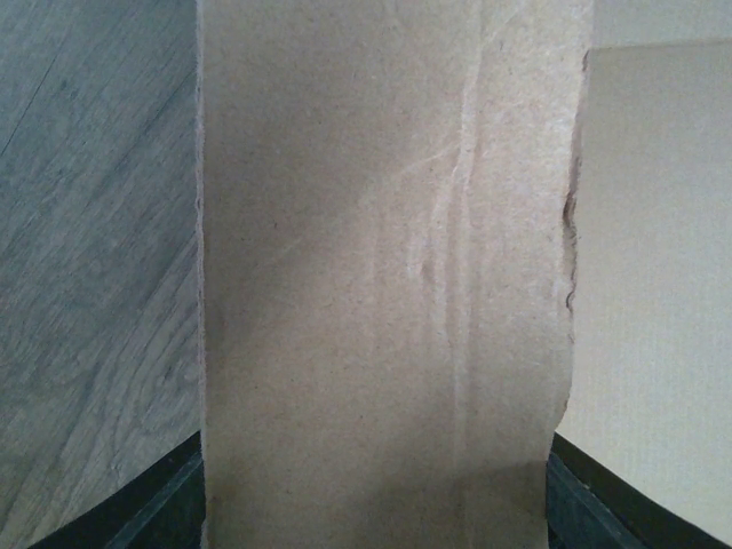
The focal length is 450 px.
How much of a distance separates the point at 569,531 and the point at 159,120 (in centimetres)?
28.5

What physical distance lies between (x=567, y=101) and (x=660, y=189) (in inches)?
7.70

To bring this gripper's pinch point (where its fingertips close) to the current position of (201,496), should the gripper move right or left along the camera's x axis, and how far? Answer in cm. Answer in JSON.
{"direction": "left", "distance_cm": 2.8}

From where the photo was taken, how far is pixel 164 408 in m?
0.27

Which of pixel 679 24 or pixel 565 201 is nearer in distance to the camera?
pixel 565 201

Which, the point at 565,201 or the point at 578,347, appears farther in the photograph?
the point at 578,347

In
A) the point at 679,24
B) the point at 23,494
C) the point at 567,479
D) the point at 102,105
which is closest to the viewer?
the point at 567,479

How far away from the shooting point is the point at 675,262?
22.2 centimetres

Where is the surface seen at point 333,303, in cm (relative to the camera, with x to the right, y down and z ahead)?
(-0.6, 0.4, 7.0)

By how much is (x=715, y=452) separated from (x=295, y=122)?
26.6 centimetres

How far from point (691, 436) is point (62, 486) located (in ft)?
1.22

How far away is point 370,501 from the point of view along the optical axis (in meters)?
0.07

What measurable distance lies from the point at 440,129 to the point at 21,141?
32.2 centimetres

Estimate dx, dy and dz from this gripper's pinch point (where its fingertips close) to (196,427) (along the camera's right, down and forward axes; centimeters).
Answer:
(-10.6, 5.5, 17.5)

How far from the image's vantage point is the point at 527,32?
2.61 inches

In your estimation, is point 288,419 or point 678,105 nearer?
point 288,419

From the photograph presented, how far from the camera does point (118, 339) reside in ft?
0.91

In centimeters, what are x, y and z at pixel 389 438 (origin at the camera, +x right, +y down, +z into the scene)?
(0.3, 2.5, 7.1)

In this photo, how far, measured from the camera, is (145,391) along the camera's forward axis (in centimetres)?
27.5

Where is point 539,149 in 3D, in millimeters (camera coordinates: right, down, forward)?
(25, -19, 66)

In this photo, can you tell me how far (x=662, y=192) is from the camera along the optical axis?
8.71 inches

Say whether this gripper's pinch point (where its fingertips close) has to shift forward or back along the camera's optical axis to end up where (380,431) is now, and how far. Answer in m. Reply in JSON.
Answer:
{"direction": "back", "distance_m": 0.024}

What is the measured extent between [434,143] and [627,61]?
213 mm

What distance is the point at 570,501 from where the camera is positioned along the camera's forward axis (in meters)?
0.06

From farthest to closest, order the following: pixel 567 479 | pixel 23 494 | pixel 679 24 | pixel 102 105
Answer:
pixel 23 494 → pixel 102 105 → pixel 679 24 → pixel 567 479

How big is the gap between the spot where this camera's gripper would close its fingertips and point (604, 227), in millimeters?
187

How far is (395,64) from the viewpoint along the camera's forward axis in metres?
0.07
